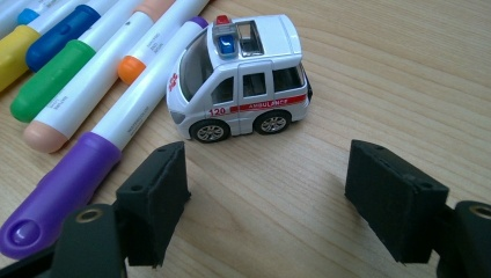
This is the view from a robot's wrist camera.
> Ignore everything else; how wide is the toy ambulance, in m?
0.057
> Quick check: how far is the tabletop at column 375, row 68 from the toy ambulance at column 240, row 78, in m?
0.094
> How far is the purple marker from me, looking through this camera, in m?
0.096
